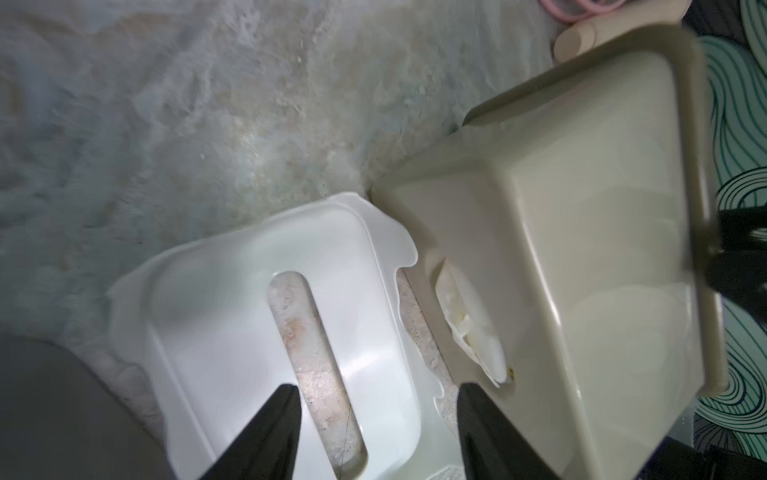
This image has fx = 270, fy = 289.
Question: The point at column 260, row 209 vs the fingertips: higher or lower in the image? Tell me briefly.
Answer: In the image, the point at column 260, row 209 appears higher than the fingertips.

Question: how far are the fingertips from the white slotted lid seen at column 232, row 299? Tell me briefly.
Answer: Distance is 0.090m.

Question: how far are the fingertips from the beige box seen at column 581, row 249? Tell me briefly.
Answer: Distance is 0.090m.

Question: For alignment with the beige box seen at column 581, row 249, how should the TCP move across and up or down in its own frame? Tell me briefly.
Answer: Go 0.075m right and 0.042m up.

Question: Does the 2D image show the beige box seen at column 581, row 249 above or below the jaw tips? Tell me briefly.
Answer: The beige box seen at column 581, row 249 appears above the jaw tips in the 2D image.

